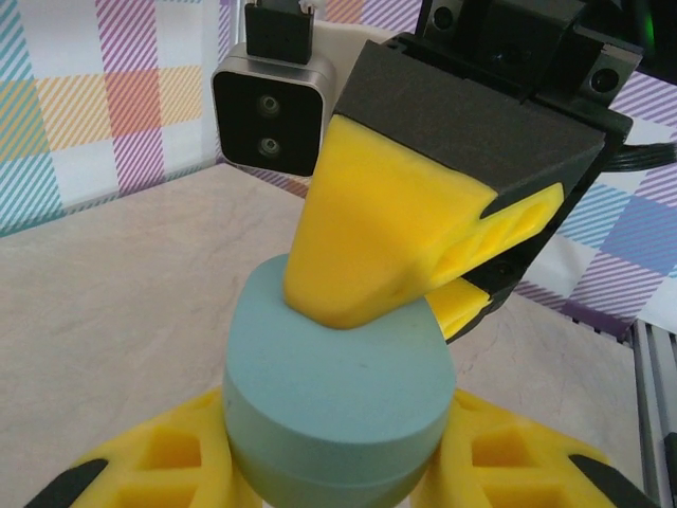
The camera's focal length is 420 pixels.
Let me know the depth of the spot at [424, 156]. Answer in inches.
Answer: 2.9 inches
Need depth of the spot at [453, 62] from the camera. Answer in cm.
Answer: 10.7 centimetres
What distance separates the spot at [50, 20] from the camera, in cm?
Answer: 46.6 centimetres
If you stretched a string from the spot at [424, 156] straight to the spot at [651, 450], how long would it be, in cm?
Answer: 48.8 centimetres
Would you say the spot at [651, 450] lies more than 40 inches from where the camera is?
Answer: nope
